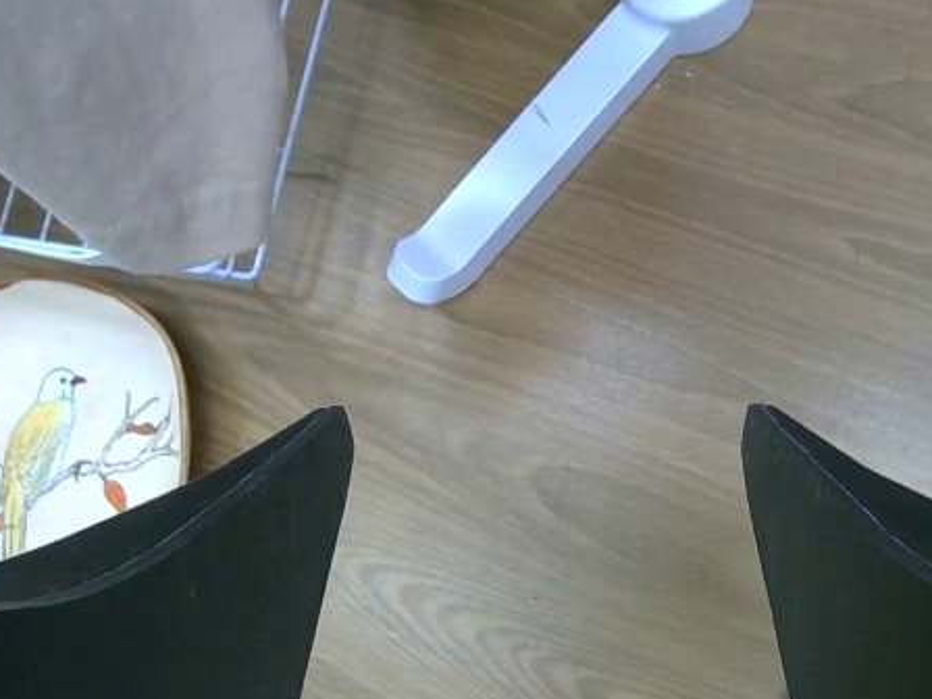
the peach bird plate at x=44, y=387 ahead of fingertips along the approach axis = 15.9 cm
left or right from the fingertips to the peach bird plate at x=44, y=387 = left
